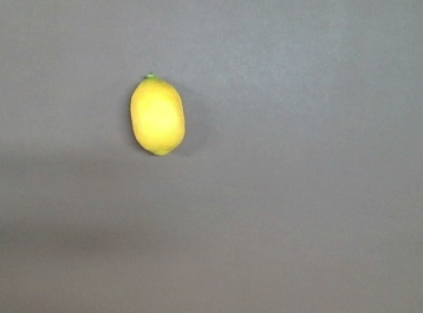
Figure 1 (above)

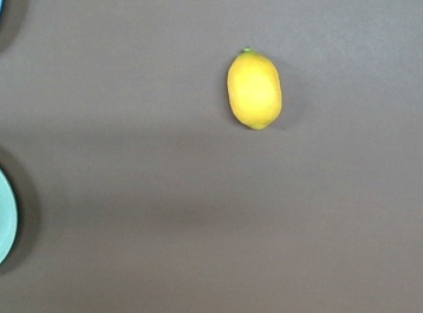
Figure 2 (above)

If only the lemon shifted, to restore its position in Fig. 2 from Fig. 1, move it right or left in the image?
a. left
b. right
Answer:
b
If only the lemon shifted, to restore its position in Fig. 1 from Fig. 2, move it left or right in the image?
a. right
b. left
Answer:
b
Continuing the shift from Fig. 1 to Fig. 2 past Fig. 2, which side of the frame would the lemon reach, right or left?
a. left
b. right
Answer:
b
